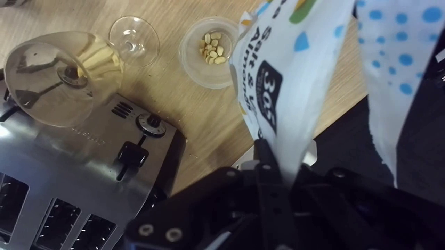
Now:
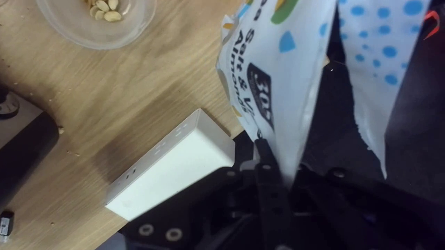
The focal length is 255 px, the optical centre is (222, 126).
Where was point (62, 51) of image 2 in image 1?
[187, 87]
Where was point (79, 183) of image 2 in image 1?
[197, 177]
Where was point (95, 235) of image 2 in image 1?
hidden
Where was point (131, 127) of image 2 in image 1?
[233, 134]
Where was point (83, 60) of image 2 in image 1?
[200, 91]
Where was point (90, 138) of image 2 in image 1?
[205, 144]
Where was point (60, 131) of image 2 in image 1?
[186, 141]
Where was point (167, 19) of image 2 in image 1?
hidden
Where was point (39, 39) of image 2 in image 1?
[173, 81]
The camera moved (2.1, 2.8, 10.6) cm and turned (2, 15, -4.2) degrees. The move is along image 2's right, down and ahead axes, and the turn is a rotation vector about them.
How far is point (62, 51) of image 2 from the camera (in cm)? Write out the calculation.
Match in image 1: (187, 87)
Lens distortion: small
Corrected for the turn = (187, 87) rotated by (-2, -15, 4.2) degrees = (118, 88)
Disparity in x = 118 − 62 = 56 px
Pixels from centre = 118 − 222 = -104 px
Depth = (focal length × move right − pixels from centre × move ahead) ÷ disparity = (255 × 2.1 − (-104) × 10.6) ÷ 56 = (535.5 − (-1102.4)) ÷ 56 = 1637.9 ÷ 56 = 29.2 cm
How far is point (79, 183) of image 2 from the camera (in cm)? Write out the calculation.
Match in image 1: (197, 177)
Lens distortion: small
Corrected for the turn = (197, 177) rotated by (-2, -15, 4.2) degrees = (121, 185)
Disparity in x = 121 − 79 = 42 px
Pixels from centre = 121 − 222 = -101 px
Depth = (focal length × move right − pixels from centre × move ahead) ÷ disparity = (255 × 2.1 − (-101) × 10.6) ÷ 42 = (535.5 − (-1070.6)) ÷ 42 = 1606.1 ÷ 42 = 38.2 cm
